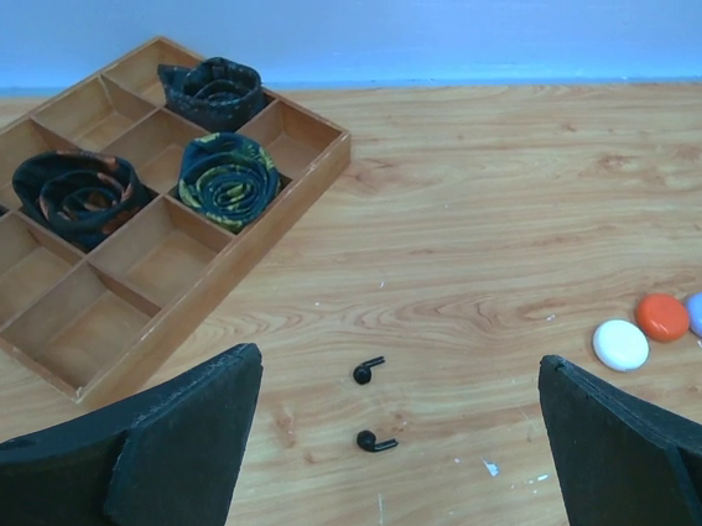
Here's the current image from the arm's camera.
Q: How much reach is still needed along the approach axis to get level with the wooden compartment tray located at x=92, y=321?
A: For the fingertips to be even with the wooden compartment tray, the arm must advance 16.1 centimetres.
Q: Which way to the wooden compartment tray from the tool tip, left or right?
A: To center on the wooden compartment tray, the arm must translate left.
